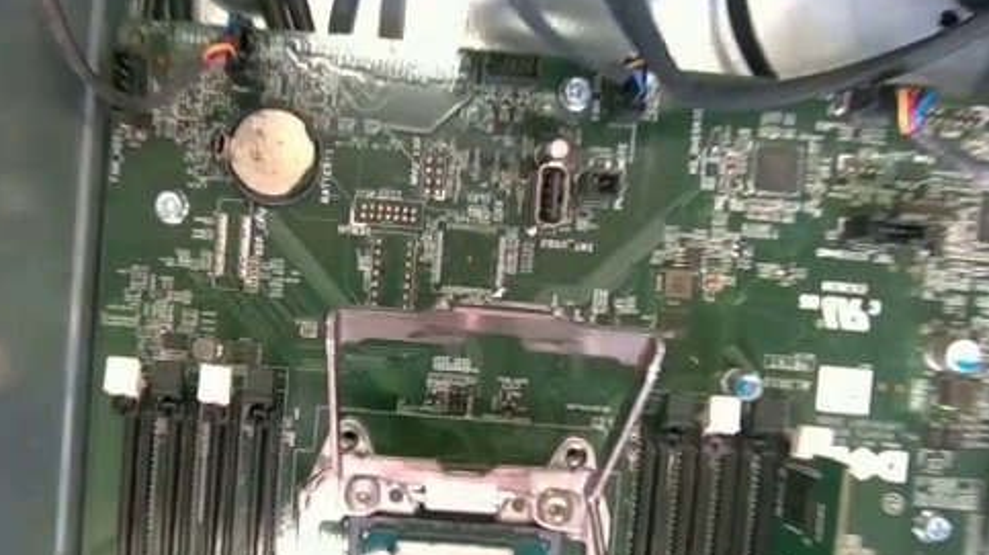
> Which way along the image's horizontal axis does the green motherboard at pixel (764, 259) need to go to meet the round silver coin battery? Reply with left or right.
left
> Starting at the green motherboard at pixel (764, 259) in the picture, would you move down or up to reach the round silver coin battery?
up
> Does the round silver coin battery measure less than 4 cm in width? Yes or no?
yes
